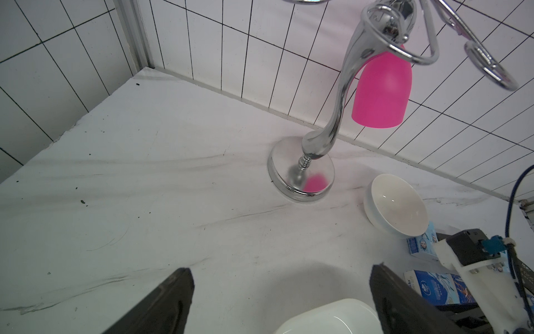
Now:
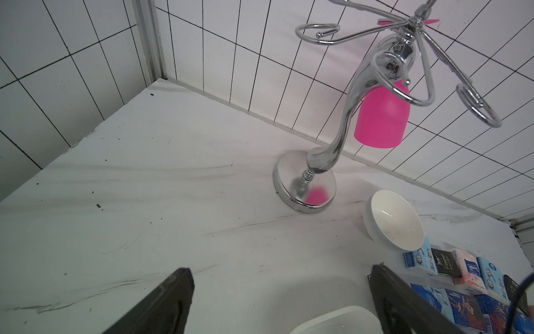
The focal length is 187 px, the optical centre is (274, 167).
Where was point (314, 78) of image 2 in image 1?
[308, 58]
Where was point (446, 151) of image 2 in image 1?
[451, 131]
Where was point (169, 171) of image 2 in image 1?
[157, 164]
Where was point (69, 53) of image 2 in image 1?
[41, 41]
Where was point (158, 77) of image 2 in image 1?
[145, 66]
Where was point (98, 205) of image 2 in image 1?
[83, 201]
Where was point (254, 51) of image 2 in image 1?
[243, 31]
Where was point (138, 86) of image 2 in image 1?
[123, 76]
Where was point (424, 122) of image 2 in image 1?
[428, 100]
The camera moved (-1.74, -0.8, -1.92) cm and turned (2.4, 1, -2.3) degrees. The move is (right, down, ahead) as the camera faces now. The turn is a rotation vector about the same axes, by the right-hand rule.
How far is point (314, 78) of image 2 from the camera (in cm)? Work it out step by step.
Same point in image 1: (308, 58)
Lens distortion: small, but non-square pixels can throw off triangulation
Estimated depth ≈ 43.5 cm
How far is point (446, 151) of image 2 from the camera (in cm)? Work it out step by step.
Same point in image 1: (451, 131)
Lens distortion: small
With the camera's turn undone = (451, 131) rotated by (-2.4, -1, 2.3) degrees = (445, 146)
Parallax in y = 146 - 151 = -5 px, too small to triangulate
Estimated depth ≈ 49.3 cm
